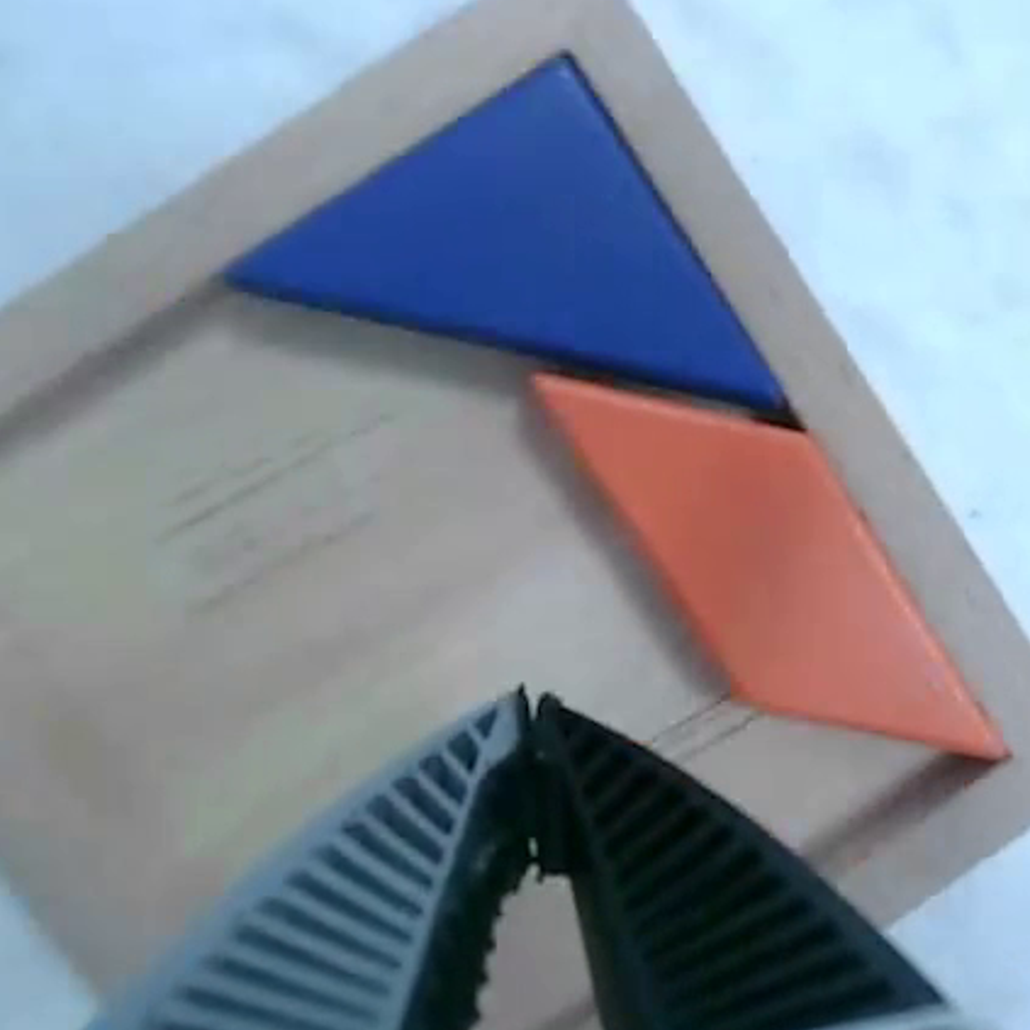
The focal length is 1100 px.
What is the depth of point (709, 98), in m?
0.134
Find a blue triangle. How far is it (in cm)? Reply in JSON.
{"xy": [529, 239], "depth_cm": 12.5}
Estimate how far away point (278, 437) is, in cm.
13.2
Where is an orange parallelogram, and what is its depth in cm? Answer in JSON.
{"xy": [760, 568], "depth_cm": 12.9}
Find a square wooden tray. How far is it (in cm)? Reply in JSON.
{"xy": [919, 592], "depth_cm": 13.3}
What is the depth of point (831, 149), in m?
0.135
